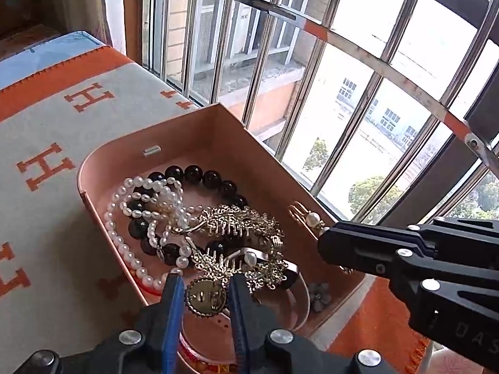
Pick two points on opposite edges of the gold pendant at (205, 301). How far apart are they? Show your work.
Physical size ≈ 1.9 cm
Edges: (204, 317), (208, 278)
Apparent size = √((208 − 204)² + (317 − 278)²) = 39 px
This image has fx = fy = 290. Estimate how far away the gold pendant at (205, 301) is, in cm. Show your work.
Depth = focal length × physical size ÷ apparent size = 290 × 1.9 ÷ 39 = 14.1 cm
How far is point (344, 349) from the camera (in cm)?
17.1
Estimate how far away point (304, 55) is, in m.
0.497
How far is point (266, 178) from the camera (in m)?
0.219
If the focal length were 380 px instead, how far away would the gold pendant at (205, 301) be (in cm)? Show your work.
Depth = focal length × physical size ÷ apparent size = 380 × 1.9 ÷ 39 = 18.5 cm
